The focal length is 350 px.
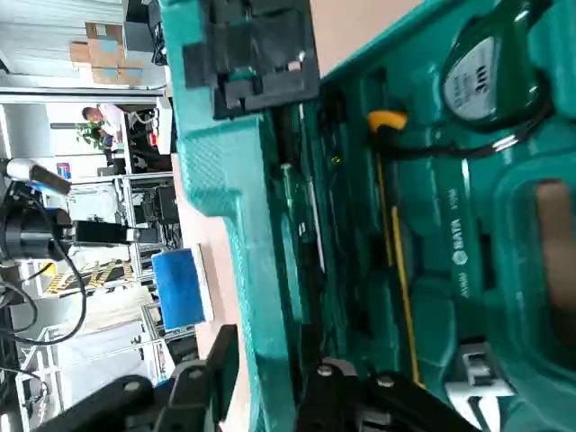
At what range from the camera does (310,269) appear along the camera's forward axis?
0.567ft

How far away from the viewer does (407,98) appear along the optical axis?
0.260 metres

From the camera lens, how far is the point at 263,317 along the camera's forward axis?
0.423 feet

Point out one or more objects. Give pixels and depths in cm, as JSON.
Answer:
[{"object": "yellow-handled hammer", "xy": [396, 217], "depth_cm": 28.0}]

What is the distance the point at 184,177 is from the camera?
0.132 m

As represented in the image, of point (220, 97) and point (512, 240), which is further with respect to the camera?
point (512, 240)

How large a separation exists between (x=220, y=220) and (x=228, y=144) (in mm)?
713

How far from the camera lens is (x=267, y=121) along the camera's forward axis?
0.132m

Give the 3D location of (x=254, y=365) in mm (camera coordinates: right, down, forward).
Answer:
(-13, 56, 130)

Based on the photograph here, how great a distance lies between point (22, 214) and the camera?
41.1 centimetres

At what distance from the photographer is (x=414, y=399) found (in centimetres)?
9.3

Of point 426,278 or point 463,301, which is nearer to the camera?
point 463,301

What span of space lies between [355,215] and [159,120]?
0.880m

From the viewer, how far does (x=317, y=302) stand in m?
0.178

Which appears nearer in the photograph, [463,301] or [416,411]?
[416,411]

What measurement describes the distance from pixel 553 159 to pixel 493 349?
11.9cm

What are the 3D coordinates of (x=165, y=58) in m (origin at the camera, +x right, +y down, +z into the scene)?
(-0.365, -0.466, 1.017)

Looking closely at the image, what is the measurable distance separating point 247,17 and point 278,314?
11.0 centimetres
